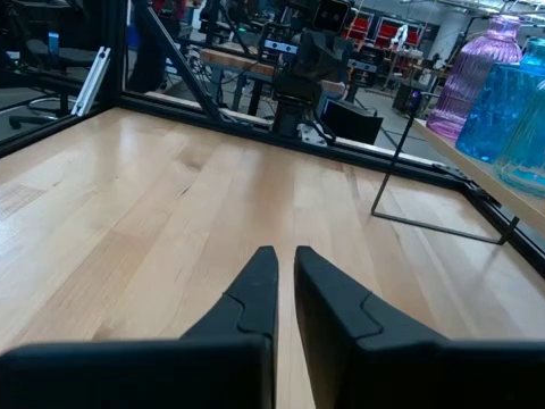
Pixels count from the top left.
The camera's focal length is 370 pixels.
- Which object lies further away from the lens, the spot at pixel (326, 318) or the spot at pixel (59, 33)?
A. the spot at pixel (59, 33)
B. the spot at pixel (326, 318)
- A.
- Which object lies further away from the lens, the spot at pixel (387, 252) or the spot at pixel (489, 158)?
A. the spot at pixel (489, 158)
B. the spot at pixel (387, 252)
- B.
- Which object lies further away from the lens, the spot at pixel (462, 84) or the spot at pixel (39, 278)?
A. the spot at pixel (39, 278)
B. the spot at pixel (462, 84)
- B.
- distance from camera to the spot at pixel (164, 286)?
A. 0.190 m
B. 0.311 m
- B.
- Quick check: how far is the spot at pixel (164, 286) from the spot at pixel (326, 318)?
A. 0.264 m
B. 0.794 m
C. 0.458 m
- A.
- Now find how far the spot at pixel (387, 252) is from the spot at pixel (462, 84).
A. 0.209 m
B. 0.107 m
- A.
